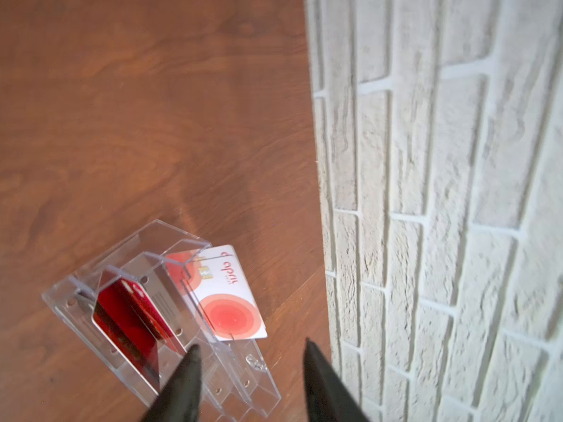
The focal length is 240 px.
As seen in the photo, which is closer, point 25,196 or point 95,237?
point 25,196

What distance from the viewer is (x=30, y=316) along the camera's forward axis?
0.158 m

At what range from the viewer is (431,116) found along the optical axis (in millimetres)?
323

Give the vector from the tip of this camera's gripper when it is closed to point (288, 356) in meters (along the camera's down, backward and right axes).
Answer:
(0.200, -0.346, 0.022)

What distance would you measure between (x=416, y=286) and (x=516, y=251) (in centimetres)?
13.1

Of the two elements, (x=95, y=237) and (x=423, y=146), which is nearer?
(x=95, y=237)

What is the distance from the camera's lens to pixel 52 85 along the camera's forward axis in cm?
15.8

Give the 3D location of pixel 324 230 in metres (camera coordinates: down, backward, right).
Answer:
(0.037, -0.478, 0.081)

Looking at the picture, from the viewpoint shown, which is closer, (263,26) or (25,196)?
(25,196)

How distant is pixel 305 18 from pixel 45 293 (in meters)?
0.437

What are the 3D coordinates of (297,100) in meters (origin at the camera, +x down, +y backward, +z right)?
(-0.156, -0.370, 0.022)

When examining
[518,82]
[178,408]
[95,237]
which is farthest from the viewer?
[518,82]

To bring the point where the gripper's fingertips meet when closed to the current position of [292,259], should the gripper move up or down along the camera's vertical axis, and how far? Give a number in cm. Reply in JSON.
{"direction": "down", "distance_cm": 2.4}

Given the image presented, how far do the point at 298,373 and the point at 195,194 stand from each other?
0.410m

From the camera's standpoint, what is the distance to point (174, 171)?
0.768ft

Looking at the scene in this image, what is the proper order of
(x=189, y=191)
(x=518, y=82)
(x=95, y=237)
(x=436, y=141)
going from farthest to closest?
(x=436, y=141) → (x=518, y=82) → (x=189, y=191) → (x=95, y=237)

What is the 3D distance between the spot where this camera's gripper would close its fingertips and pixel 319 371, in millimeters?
30

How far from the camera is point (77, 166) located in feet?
0.568

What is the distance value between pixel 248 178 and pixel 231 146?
45mm

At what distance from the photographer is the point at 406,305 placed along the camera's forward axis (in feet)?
1.415

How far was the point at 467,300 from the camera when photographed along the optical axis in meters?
0.369

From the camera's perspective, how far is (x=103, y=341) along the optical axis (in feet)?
0.650

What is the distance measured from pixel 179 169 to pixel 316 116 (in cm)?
25.8

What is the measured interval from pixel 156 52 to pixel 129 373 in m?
0.295

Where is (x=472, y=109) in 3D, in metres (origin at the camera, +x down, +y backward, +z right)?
(-0.107, -0.298, 0.212)

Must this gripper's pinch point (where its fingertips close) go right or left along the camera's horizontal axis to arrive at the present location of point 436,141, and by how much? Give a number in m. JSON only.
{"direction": "right", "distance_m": 0.205}

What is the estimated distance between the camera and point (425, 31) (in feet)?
0.978
